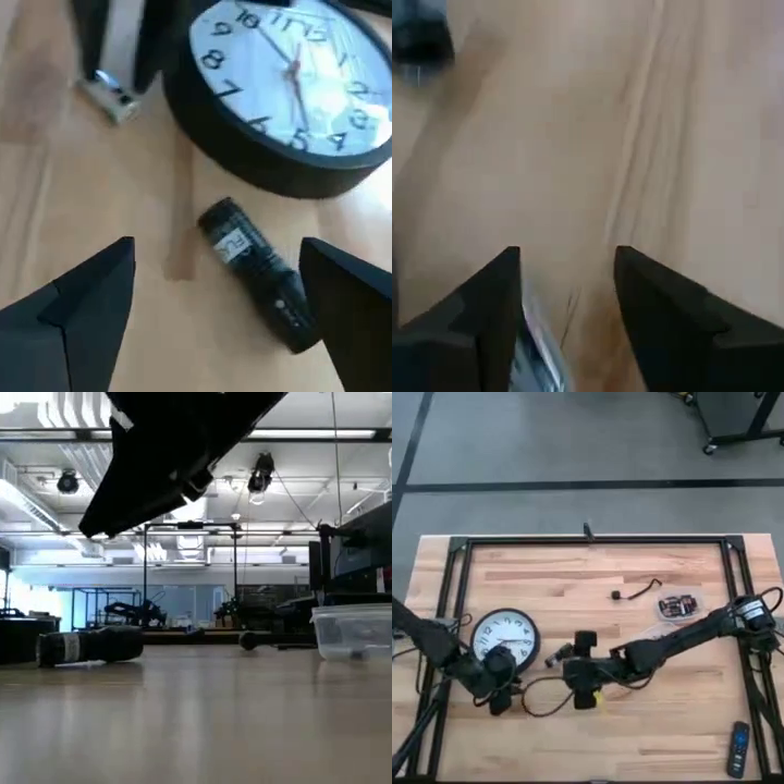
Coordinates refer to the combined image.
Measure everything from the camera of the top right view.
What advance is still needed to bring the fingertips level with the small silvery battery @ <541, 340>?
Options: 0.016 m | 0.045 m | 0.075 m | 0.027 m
0.016 m
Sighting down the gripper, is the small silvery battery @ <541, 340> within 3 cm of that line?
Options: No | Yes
No
